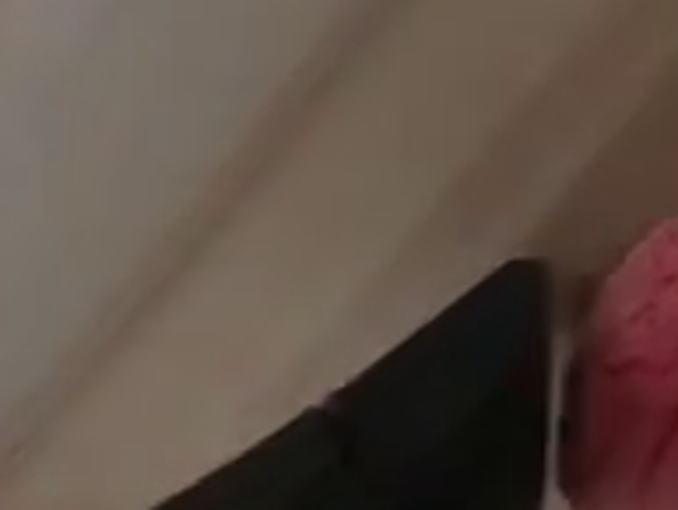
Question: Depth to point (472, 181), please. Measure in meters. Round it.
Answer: 0.11 meters

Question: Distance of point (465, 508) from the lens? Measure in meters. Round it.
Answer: 0.07 meters

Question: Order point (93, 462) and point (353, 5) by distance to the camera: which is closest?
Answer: point (353, 5)

